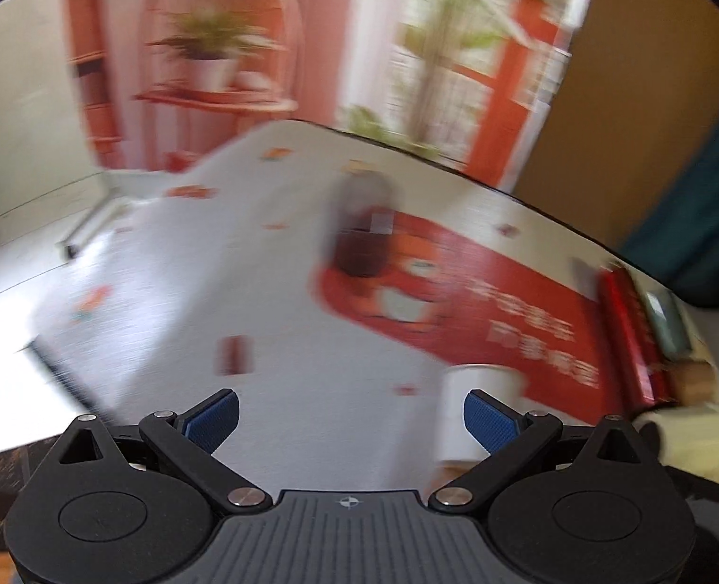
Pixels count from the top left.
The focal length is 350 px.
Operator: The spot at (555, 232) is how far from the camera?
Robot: 47.5 centimeters.
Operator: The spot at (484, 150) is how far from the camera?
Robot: 66.8 centimeters.
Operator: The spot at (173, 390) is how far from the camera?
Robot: 24.3 centimeters.
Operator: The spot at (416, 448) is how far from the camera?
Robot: 24.8 centimeters.
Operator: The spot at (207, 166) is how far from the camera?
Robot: 44.4 centimeters.
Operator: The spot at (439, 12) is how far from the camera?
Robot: 48.0 centimeters.
